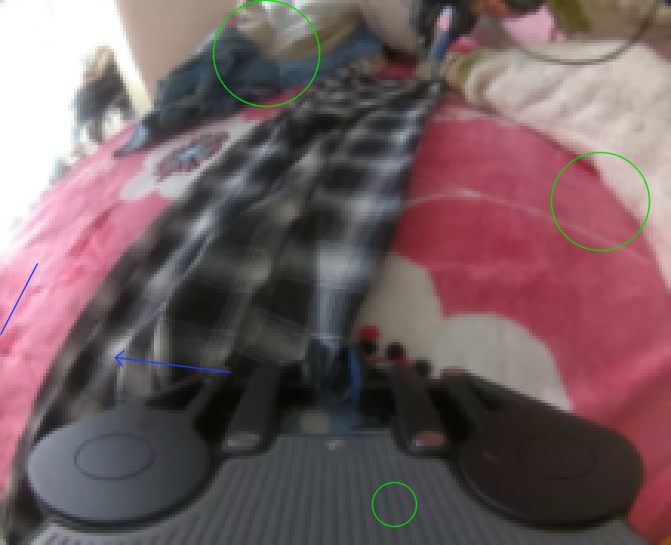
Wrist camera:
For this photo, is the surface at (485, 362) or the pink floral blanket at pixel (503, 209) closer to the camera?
the surface at (485, 362)
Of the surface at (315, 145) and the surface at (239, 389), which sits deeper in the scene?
the surface at (315, 145)
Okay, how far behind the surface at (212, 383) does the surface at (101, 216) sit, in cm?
25.3 cm
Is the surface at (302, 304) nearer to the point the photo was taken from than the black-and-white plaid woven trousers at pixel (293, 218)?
yes
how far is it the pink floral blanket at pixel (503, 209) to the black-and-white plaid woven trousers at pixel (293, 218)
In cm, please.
15.8 cm
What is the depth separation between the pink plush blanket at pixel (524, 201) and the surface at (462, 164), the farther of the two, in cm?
4.1 cm
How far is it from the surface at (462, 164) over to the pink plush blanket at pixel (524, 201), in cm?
6.9 cm
